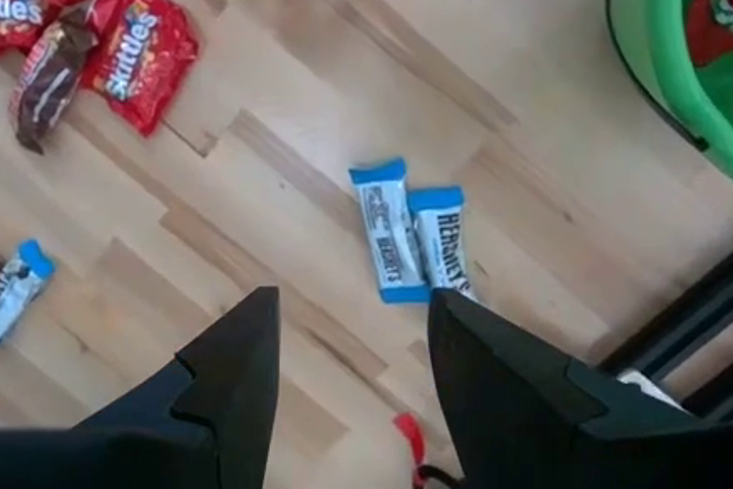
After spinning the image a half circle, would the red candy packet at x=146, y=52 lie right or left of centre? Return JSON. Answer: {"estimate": "right"}
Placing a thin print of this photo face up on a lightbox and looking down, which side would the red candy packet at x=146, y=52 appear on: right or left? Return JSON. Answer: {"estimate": "left"}
